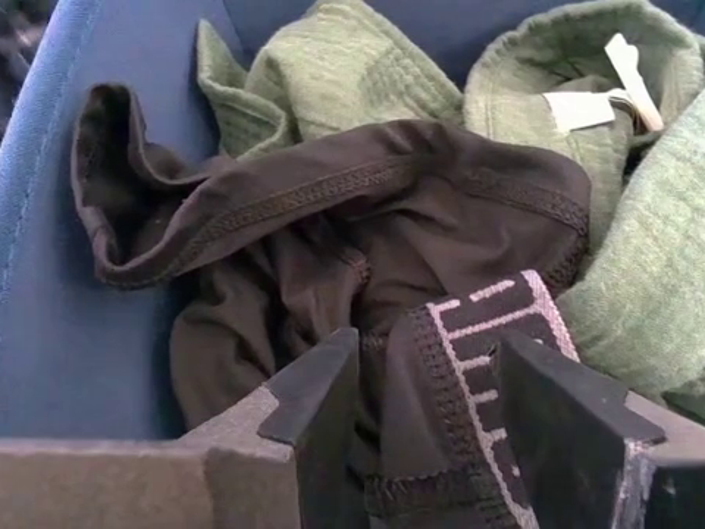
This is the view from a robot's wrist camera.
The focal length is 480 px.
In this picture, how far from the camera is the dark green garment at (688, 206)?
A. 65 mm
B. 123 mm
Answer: B.
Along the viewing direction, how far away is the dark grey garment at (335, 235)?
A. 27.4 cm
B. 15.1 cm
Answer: B.
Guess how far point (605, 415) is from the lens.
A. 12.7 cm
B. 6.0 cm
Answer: B.
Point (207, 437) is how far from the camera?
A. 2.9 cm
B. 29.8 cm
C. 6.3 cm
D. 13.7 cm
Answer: C.
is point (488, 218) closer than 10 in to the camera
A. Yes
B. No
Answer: A.
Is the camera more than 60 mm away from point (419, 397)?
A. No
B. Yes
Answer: B.
